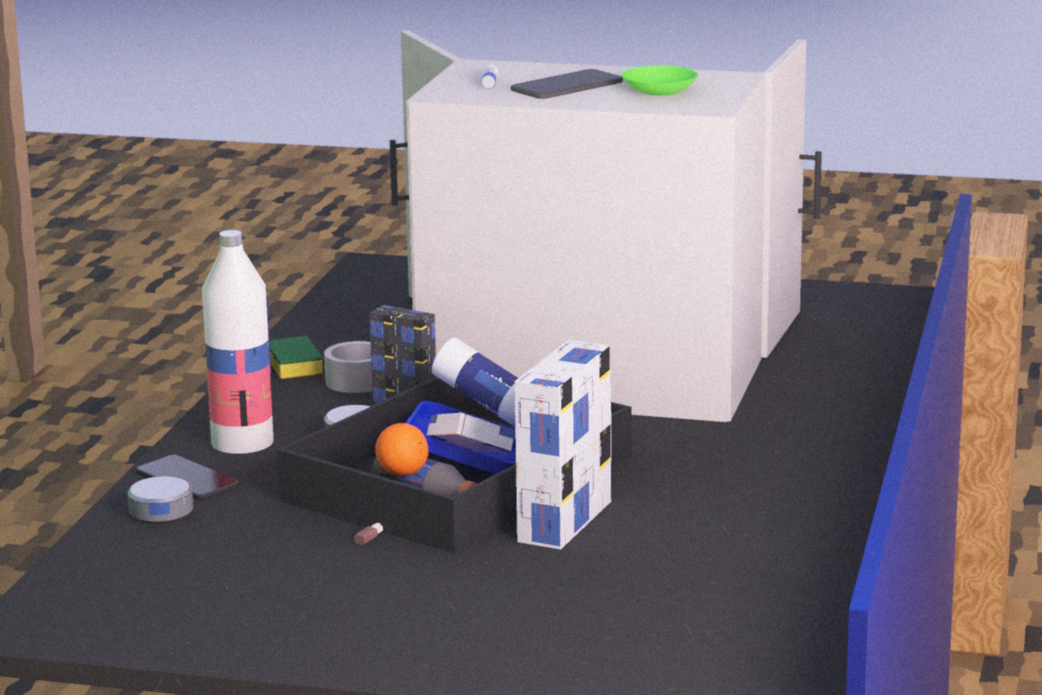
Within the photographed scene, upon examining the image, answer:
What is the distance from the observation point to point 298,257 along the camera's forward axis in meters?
7.15

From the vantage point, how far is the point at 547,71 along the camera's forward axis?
3.73m

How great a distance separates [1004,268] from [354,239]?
3.15 meters

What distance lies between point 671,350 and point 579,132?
344mm

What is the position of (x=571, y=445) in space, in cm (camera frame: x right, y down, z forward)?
(6.4, 12.5, 318.1)

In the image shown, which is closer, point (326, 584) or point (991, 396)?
point (326, 584)

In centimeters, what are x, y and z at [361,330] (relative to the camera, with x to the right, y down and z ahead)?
(-25.6, -2.7, 400.9)

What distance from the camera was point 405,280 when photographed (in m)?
4.25

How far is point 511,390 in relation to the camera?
3.43m

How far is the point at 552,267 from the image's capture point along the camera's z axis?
11.799 feet

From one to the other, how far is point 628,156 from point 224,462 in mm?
711

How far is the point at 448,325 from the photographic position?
366.8 centimetres

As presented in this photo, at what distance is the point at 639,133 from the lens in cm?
349.6

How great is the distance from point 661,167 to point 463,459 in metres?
0.51

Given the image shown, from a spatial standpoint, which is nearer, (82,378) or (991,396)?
(991,396)

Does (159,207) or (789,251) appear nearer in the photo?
(789,251)

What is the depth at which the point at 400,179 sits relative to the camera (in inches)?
311.25
